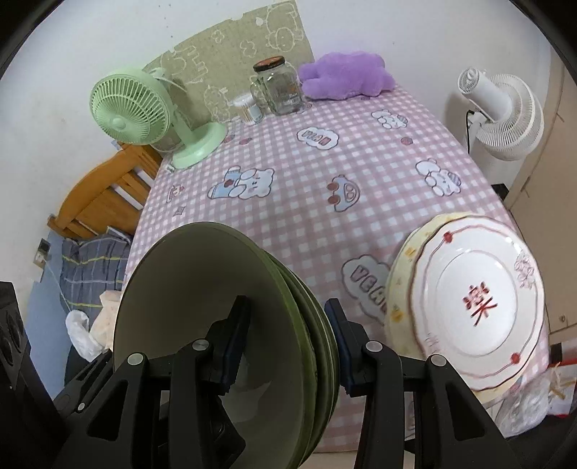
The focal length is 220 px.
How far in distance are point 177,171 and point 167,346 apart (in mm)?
487

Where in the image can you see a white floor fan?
[501, 108]

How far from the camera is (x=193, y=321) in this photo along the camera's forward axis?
0.123 meters

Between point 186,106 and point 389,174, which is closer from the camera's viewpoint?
point 389,174

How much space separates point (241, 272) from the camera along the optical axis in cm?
10.4

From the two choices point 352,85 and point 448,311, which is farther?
point 352,85

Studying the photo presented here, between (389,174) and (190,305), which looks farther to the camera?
(389,174)

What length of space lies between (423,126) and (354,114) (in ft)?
0.474

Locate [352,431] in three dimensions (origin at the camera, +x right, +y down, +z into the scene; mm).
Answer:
(68, 190, 163)

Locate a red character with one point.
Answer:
(480, 299)

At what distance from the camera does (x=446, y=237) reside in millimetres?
180

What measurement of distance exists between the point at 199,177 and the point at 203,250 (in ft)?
1.276

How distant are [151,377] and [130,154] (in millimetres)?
741

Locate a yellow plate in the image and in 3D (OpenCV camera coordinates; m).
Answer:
(399, 274), at (0.105, 0.025, 0.189)

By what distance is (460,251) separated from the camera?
0.588ft

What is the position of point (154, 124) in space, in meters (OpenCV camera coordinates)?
(-0.264, -0.245, 0.334)

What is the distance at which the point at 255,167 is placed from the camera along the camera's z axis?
38.6 centimetres

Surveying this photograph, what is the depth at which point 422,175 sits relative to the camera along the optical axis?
27.3cm

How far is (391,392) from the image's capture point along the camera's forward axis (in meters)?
0.053

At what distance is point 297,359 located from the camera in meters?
0.069
